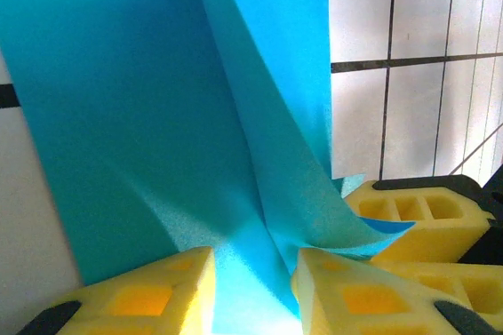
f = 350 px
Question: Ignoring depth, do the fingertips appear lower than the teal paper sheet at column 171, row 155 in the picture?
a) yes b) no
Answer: a) yes

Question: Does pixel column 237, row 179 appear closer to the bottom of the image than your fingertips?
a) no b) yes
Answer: a) no

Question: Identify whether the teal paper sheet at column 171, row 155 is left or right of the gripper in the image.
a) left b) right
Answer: a) left

